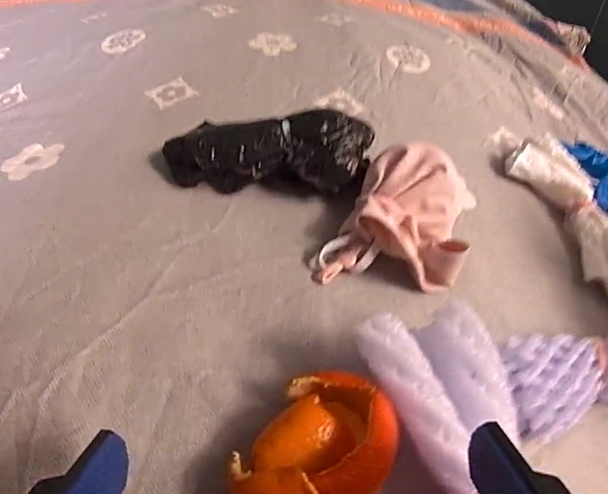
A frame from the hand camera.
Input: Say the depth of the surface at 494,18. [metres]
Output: 0.565 m
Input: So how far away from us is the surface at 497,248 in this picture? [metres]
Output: 0.254 m
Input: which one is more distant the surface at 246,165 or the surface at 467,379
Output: The surface at 246,165
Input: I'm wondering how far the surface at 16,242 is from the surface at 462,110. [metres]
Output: 0.358 m
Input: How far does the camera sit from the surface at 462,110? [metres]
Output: 0.363 m
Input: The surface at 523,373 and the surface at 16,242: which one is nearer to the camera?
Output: The surface at 523,373
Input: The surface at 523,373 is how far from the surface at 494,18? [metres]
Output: 0.614 m
